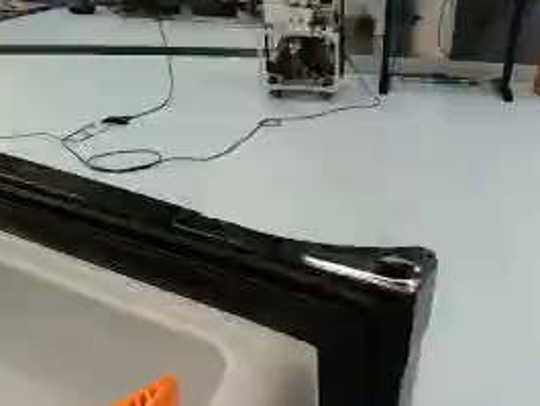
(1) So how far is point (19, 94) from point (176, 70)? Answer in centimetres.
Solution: Close to 102.7 centimetres.
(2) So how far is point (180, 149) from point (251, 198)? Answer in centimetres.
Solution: Close to 66.2 centimetres.
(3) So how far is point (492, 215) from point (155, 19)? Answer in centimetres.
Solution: Close to 477.0 centimetres.
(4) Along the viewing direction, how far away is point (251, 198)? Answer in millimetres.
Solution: It's about 2054 millimetres away.
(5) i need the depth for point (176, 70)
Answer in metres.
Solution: Approximately 3.968 metres.
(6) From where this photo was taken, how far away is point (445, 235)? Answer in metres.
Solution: I'd estimate 1.732 metres.
